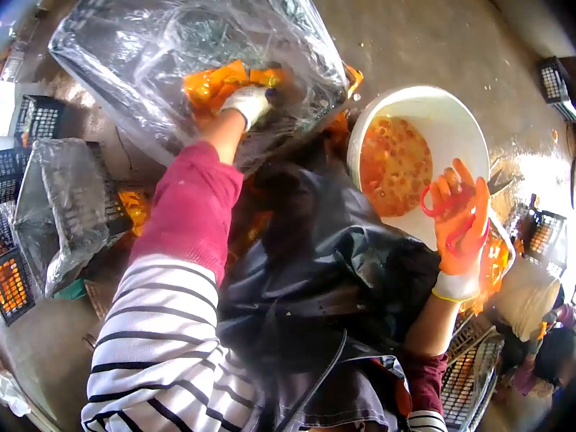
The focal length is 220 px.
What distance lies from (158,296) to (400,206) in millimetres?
592

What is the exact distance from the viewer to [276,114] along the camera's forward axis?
0.433 meters

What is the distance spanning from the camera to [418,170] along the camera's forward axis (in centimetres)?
52.7

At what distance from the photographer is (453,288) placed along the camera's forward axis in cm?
23.7

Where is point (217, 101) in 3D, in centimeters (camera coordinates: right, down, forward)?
(-15.7, -26.0, 43.7)

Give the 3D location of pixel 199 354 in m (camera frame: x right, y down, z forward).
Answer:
(-0.052, 0.084, 0.106)

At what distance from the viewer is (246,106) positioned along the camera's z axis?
1.147 ft

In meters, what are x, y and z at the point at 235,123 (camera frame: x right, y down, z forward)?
(-0.079, -0.142, 0.314)

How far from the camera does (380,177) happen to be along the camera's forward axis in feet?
1.778

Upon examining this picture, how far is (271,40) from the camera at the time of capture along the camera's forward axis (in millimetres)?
351

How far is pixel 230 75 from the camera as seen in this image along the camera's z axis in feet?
1.359

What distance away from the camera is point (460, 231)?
9.39 inches

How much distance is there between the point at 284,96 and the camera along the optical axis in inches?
17.59
